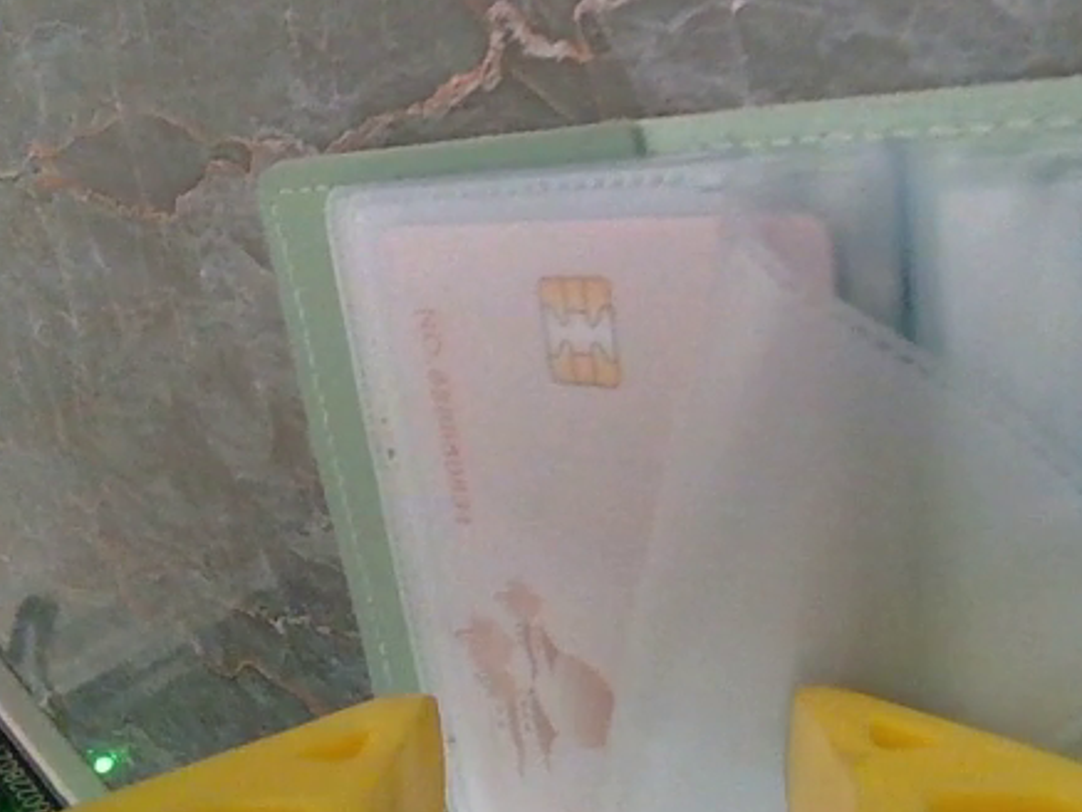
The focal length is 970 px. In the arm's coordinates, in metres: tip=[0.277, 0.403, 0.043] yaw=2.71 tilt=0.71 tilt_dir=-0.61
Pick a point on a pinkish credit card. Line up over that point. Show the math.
Pinkish credit card: at (526, 501)
Spot straight below the gripper: (690, 667)
Gap right in the image ≈ -0.025 m
Gap up in the image ≈ 0.011 m
Image right, in the arm's axes = (cos(yaw), sin(yaw)) = (cos(2.71), sin(2.71)) = (-0.908, 0.418)
Image up, in the arm's axes = (-sin(yaw), cos(yaw)) = (-0.418, -0.908)
Move = gap right × image right + gap up × image up = -0.025 × (-0.908, 0.418) + 0.011 × (-0.418, -0.908) = (0.018, -0.020) m
New position = tip + move = (0.277, 0.403) + (0.018, -0.020) = (0.295, 0.383) m
Length of the move = √(0.018² + (-0.020)²) = 0.027 m
Already lined up (within 0.02 m)? 0.027 ≥ 0.02, so no
